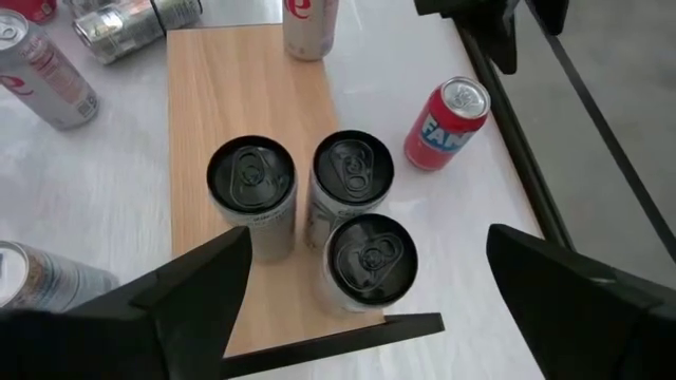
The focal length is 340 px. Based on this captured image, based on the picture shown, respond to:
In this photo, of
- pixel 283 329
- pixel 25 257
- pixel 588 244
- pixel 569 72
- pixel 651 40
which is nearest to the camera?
pixel 25 257

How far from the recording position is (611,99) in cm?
178.3

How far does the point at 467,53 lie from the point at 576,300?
56.6 centimetres

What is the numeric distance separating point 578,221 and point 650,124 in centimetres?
79.1

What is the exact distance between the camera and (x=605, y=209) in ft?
4.969

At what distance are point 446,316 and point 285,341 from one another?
0.188 metres

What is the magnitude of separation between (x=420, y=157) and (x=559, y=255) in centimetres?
35.1

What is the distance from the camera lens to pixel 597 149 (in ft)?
5.391

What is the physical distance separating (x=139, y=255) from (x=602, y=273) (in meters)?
0.412

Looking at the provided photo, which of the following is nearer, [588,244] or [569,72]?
[588,244]

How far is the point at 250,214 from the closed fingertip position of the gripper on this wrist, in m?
0.122

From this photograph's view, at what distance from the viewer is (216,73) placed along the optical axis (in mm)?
425

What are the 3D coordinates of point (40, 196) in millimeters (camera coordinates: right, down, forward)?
(-339, 8, 386)

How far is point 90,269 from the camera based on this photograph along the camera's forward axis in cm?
32.0

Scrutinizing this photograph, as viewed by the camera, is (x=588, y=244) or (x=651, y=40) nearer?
(x=588, y=244)

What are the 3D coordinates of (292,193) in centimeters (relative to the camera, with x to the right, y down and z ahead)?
(-3.0, 0.3, 22.4)

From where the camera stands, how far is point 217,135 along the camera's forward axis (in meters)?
0.394

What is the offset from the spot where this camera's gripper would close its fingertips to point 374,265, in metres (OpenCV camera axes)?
(0.011, 0.026, 0.092)

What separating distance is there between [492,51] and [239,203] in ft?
0.769

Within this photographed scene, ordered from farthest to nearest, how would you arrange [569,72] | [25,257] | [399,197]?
[569,72] → [399,197] → [25,257]

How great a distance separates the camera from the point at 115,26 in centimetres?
42.6

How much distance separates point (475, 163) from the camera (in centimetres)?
47.7

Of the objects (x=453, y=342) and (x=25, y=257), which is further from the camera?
(x=453, y=342)

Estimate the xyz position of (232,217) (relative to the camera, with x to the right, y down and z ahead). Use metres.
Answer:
(-0.067, 0.018, 0.218)

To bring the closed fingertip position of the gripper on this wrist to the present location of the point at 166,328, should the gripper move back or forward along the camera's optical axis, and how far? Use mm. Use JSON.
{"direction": "back", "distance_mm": 48}

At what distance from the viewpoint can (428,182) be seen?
45.6 cm

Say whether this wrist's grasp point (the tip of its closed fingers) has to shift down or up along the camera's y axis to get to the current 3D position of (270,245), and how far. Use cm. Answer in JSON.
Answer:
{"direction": "down", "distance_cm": 2.7}
